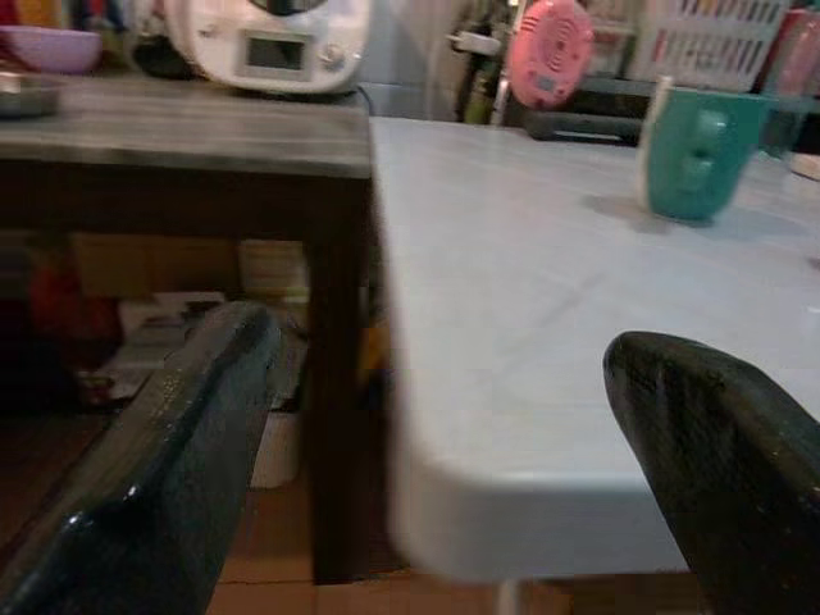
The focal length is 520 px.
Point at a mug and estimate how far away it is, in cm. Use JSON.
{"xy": [691, 151], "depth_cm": 36.6}
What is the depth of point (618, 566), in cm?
15.6
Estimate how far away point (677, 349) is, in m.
0.09
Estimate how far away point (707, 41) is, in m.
0.82
